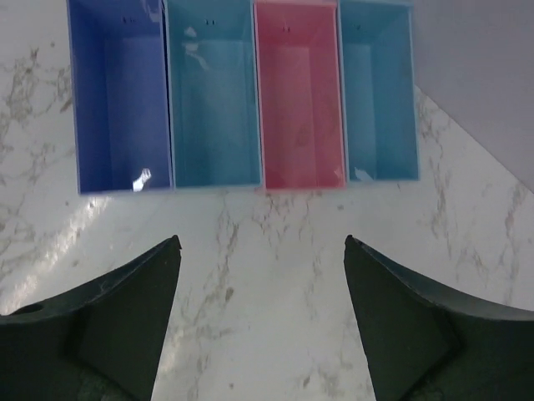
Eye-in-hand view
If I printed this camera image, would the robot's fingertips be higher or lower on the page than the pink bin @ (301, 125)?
lower
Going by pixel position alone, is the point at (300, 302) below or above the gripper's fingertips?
below
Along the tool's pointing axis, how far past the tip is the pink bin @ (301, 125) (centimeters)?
21.3cm
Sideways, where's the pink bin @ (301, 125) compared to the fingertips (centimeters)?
right by 4.3cm
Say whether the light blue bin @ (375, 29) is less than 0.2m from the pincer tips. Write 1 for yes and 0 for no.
0
